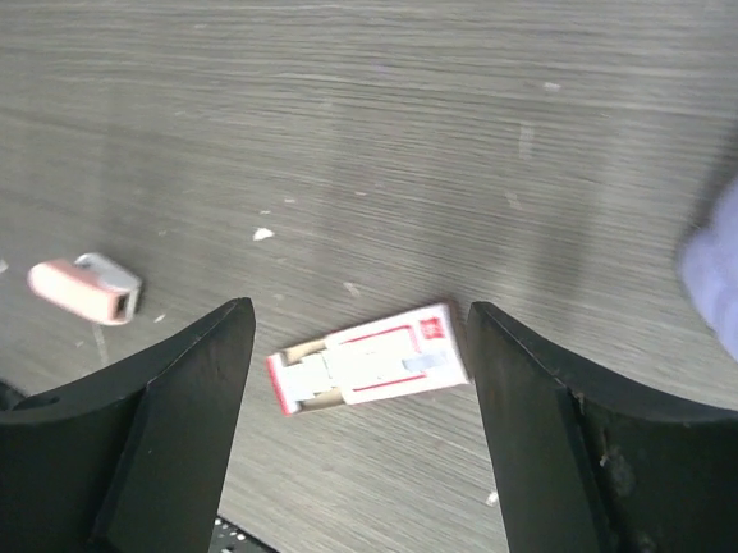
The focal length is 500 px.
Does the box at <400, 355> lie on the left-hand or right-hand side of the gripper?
Confirmed: right.

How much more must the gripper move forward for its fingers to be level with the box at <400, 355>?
Around 3.7 centimetres to go.

